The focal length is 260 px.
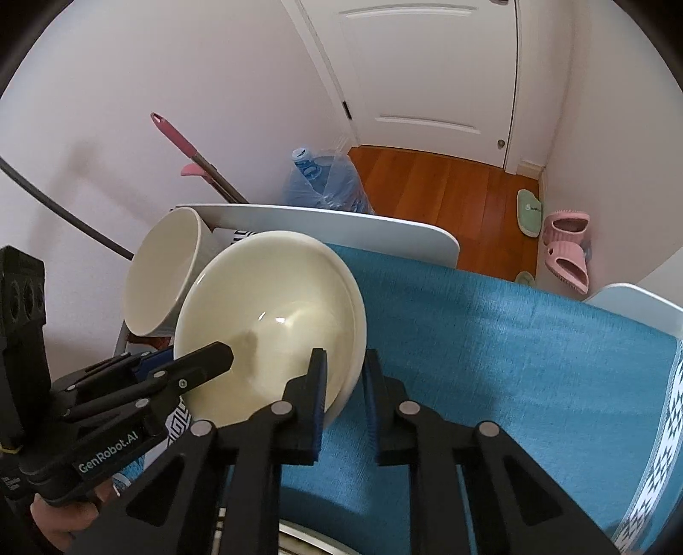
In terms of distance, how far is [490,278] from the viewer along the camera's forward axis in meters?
0.12

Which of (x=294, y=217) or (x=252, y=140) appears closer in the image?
(x=294, y=217)

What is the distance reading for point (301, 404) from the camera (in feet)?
0.26

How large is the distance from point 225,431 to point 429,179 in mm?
1024

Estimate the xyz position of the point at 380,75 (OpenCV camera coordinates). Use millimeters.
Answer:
(135, -737, 675)

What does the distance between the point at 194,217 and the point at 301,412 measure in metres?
0.15

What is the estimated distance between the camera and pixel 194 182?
1.754 ft

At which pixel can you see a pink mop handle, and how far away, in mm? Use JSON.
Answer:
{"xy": [191, 153], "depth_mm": 302}

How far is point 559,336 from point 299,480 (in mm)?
166

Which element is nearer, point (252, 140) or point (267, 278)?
point (267, 278)

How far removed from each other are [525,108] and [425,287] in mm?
887

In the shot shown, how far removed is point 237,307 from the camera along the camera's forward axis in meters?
0.15

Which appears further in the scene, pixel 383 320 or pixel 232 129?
pixel 232 129

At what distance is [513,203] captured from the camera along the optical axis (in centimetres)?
76.8

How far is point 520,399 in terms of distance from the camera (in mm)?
101

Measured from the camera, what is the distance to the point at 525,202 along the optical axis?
0.74 meters

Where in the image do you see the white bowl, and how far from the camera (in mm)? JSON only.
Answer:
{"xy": [162, 273], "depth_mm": 182}

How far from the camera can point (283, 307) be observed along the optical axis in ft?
0.51

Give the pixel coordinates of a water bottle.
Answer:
(307, 166)

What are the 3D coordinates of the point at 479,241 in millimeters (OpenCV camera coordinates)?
(455, -160, 773)
